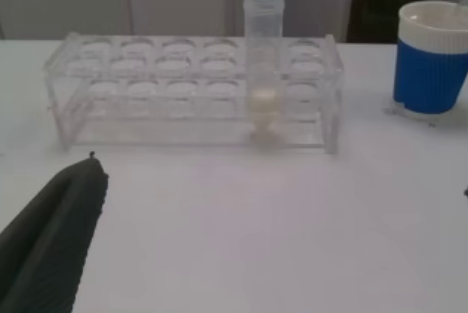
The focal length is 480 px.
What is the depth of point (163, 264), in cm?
31.4
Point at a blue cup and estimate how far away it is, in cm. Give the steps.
Location: (443, 27)
Opposite edges: (437, 115), (447, 1)
Apparent span = √((447 − 437)² + (115 − 1)²) = 114 px
Real span ≈ 10.5 cm
Depth = focal length × real span / apparent span = 480 × 10.5 / 114 = 44.2 cm
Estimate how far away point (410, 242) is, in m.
0.331
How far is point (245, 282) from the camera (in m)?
0.303
